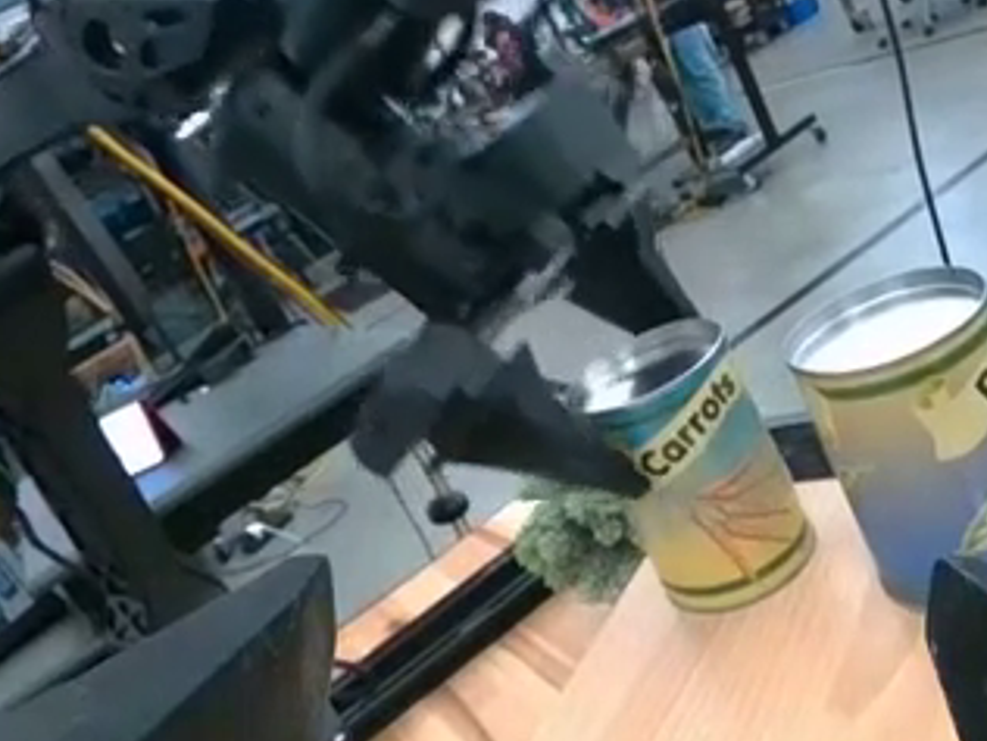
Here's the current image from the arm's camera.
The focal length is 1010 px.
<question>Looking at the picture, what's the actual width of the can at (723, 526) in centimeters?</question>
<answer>5.2</answer>
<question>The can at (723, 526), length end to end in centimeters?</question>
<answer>11.4</answer>
